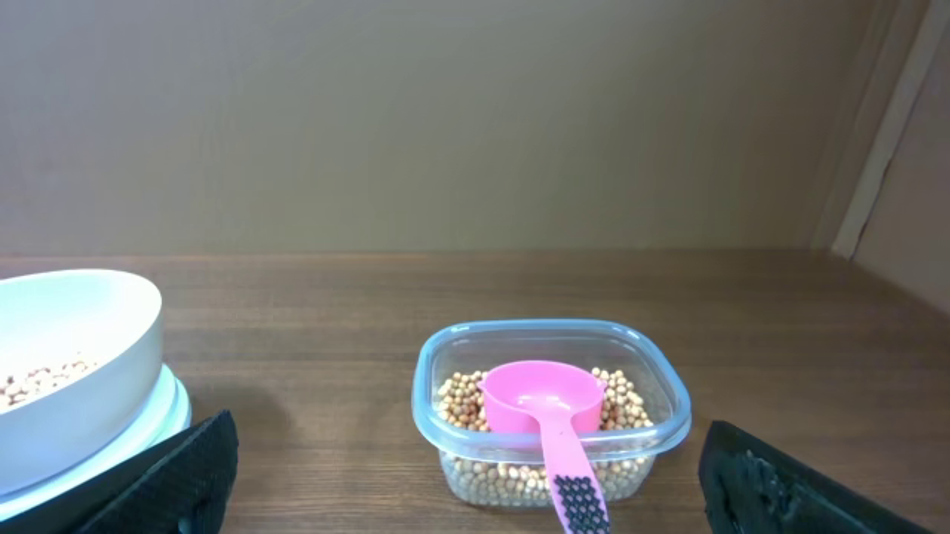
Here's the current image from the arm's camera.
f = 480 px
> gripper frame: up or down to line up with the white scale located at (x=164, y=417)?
Move the gripper down.
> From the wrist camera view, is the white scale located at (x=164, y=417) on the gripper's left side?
yes
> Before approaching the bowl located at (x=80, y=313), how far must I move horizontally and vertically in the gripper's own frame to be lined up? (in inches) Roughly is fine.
Aligning the claw with the bowl located at (x=80, y=313) in the gripper's frame takes 11 in to the left and 4 in down.
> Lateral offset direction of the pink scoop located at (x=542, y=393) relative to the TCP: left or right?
The pink scoop located at (x=542, y=393)? right.
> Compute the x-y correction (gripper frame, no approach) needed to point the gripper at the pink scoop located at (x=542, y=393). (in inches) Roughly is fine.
You'd move 2 in to the right and 5 in down.
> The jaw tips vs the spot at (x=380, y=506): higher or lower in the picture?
In the picture, the jaw tips appear higher than the spot at (x=380, y=506).
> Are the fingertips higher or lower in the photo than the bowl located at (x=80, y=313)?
The fingertips are lower in the photo.
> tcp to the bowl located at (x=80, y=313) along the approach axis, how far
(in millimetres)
Roughly 225 mm.
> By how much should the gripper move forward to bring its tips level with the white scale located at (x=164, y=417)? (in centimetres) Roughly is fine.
17 cm in the pointing direction.
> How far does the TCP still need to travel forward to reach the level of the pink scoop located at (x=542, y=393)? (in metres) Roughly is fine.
Approximately 0.19 m.
